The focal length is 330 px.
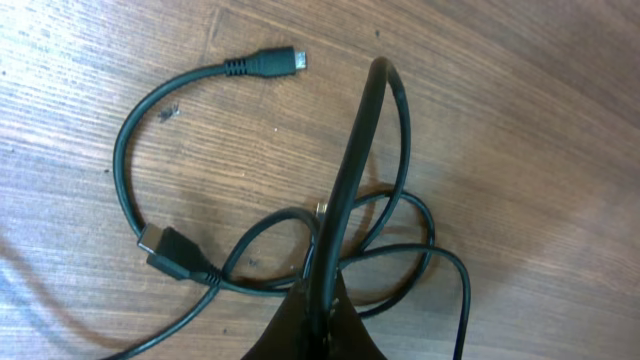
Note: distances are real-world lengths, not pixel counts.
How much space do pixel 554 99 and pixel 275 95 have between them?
222mm

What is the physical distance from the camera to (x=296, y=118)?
197 mm

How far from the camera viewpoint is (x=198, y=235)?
0.196 meters

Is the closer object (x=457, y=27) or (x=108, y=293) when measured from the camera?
(x=108, y=293)

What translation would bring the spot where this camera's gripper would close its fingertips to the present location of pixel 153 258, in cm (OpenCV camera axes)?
(-8.8, 0.8, 7.7)

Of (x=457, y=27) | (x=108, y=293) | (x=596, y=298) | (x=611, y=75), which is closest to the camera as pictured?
(x=108, y=293)

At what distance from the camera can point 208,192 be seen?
0.629 feet

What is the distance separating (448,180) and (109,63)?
0.738 ft

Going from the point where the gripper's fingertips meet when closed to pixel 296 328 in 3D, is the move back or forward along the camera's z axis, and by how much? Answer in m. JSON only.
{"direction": "back", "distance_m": 0.030}

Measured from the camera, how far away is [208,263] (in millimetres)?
199

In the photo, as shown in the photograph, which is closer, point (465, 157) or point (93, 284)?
point (93, 284)

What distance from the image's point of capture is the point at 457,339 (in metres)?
0.282

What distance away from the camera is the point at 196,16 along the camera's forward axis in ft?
0.554

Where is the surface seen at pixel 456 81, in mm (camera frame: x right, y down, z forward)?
(94, -69, 224)

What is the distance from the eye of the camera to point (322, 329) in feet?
0.230

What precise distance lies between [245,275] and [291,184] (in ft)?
0.219

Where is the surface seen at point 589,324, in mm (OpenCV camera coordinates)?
(286, 153, 341)

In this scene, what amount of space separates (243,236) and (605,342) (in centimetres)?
42.3

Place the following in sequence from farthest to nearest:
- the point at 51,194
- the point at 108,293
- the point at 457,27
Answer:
the point at 457,27 → the point at 108,293 → the point at 51,194

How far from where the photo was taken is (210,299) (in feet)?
0.668

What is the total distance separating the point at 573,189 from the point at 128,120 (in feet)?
1.139

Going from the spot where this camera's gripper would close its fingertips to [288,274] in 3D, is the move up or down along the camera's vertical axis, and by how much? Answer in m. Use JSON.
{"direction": "down", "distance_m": 0.030}

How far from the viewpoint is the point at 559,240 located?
0.295 metres

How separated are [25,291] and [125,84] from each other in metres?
0.125

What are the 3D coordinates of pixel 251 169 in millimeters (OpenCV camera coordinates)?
(-42, -7, 196)

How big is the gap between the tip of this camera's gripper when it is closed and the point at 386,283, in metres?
0.166

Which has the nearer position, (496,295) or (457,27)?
(457,27)
